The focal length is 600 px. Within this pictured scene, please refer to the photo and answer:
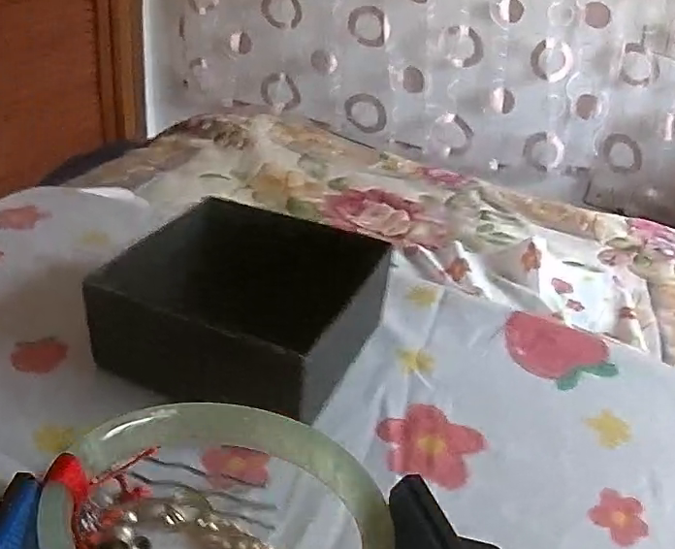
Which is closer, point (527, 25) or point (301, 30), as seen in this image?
point (527, 25)

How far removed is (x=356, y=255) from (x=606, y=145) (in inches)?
73.32

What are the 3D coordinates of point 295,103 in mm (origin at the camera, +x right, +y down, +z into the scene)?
(-141, -643, 2185)

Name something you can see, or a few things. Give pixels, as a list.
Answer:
- red string (66,474)

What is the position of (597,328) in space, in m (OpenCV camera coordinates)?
(0.431, 0.077, 0.914)

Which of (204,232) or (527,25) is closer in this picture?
(204,232)

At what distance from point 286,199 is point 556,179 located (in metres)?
1.24

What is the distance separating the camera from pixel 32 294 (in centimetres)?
36.8

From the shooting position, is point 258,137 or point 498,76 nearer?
point 258,137

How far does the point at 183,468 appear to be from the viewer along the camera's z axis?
0.850 feet

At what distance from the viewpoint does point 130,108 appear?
1442 millimetres

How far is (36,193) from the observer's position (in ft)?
1.69

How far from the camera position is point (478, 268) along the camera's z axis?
1.02 metres

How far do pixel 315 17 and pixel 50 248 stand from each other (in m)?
1.83

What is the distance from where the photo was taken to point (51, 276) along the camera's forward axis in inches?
15.32

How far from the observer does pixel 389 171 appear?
1.39 metres

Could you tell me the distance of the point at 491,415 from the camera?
0.32 metres

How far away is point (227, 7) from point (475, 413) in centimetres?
211.1
